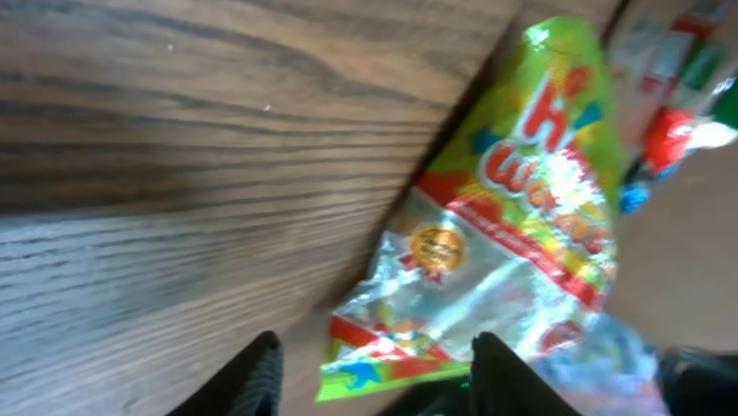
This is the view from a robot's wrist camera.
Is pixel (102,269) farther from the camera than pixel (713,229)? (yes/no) No.
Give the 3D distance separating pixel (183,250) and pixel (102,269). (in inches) 0.7 inches.
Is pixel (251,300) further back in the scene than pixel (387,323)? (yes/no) No.
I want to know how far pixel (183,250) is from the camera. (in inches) 4.0 inches.
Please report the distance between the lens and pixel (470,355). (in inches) 7.1 inches.
